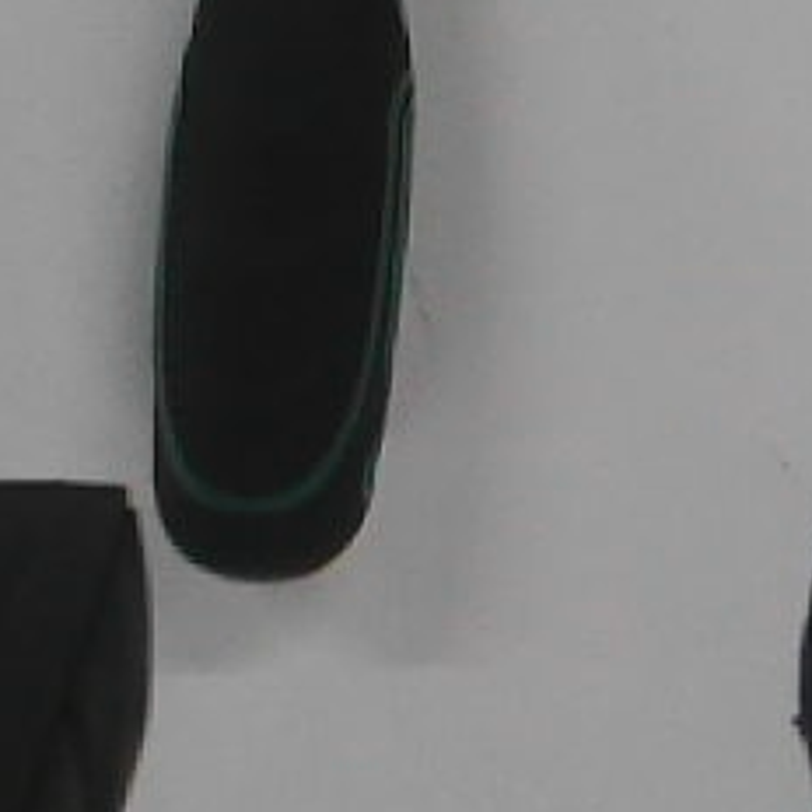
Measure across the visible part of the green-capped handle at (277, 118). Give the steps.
True size ≈ 3.0 cm
Endpoints: (175, 110), (408, 130)
Size in the image = √((408 - 175)² + (130 - 110)²) = 234 px
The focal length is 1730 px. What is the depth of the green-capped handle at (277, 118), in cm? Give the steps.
Depth = focal length · true size / size in the image = 1730 · 3.0 / 234 = 22.2 cm
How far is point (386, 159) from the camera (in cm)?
21.8
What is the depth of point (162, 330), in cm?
21.7
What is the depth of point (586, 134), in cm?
22.5
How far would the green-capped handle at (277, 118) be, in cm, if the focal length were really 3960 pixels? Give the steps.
Depth = focal length · true size / size in the image = 3960 · 3.0 / 234 = 50.8 cm
